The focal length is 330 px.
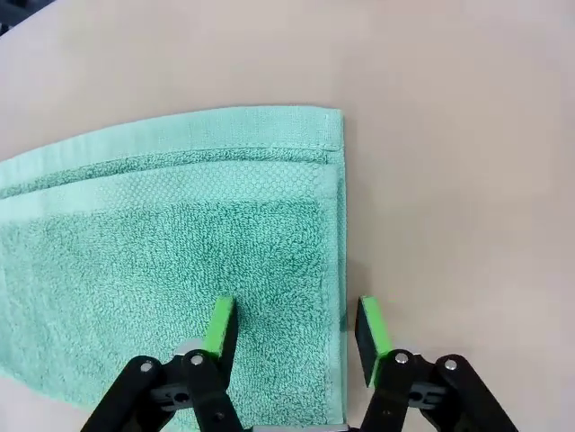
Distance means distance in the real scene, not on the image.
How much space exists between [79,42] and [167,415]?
201 millimetres

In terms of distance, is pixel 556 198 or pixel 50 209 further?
pixel 50 209

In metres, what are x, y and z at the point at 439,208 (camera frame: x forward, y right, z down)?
(0.139, 0.069, -0.007)

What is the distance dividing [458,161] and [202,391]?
0.138 metres

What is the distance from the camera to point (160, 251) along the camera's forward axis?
15.3cm

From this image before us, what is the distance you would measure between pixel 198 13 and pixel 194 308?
0.149m

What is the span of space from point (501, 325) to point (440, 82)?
13.0 centimetres

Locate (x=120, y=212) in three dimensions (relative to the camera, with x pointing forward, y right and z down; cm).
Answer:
(15.3, -8.7, -0.6)

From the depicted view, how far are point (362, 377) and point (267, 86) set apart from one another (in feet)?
0.507

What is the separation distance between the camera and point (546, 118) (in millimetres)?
121

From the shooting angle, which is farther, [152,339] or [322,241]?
[152,339]

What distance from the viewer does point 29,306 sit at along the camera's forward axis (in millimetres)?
177

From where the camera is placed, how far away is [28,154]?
0.535ft

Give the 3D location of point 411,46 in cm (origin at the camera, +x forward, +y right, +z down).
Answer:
(12.6, 5.6, -8.1)

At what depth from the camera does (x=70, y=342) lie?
17.4 cm

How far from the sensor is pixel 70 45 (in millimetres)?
146

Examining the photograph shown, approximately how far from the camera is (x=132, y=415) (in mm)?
75

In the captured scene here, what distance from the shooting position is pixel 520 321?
14.3 centimetres

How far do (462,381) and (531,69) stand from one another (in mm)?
149

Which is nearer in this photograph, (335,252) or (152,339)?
(335,252)

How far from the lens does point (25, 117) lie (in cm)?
15.9
